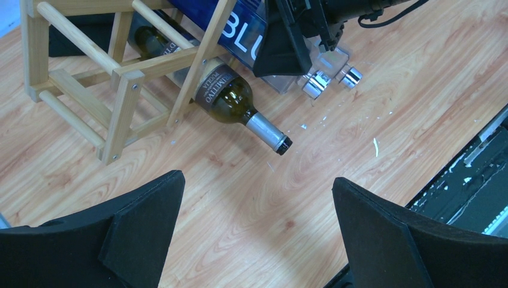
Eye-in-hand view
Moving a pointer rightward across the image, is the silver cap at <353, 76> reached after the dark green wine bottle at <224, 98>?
yes

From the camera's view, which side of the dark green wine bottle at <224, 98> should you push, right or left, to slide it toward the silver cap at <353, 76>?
left

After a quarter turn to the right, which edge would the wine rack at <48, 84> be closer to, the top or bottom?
top

